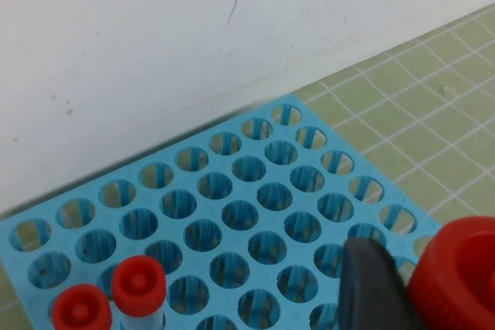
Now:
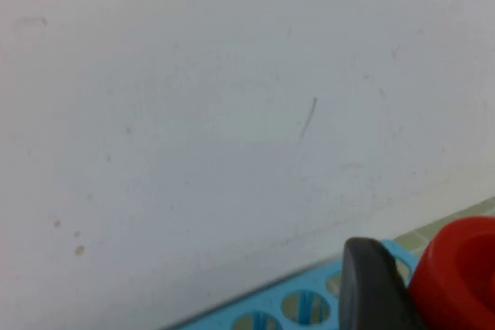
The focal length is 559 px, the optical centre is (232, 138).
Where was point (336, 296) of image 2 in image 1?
[250, 135]
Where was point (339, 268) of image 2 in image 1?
[253, 116]
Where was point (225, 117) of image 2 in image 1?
[167, 16]
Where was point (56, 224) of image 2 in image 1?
[52, 96]
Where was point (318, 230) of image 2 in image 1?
[243, 86]
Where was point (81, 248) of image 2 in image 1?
[71, 110]
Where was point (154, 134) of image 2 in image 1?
[115, 32]
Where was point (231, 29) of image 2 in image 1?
out of view
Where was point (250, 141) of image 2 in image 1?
[187, 30]
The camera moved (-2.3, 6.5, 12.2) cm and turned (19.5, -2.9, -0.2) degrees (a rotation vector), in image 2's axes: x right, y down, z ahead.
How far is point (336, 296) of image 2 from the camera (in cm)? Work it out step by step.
Same point in image 1: (250, 135)
Lens distortion: small
Without the rotation = (250, 135) rotated by (-19.5, 2.9, 0.2) degrees = (280, 333)
Parallax in x = 280 - 336 = -56 px
Pixels from centre = 280 - 232 = 48 px
Depth = (focal length × move right - pixels from centre × move ahead) / parallax = (559 × (-2.3) - 48 × 12.2) / (-56) = (-1285.7 - 585.6) / (-56) = -1871.3 / (-56) = 33.4 cm
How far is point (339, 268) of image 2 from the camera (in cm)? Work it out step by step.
Same point in image 1: (253, 116)
Lens distortion: small
Without the rotation = (253, 116) rotated by (-19.5, 2.9, 0.2) degrees = (283, 312)
Parallax in x = 283 - 339 = -56 px
Pixels from centre = 283 - 232 = 51 px
Depth = (focal length × move right - pixels from centre × move ahead) / parallax = (559 × (-2.3) - 51 × 12.2) / (-56) = (-1285.7 - 622.2) / (-56) = -1907.9 / (-56) = 34.1 cm
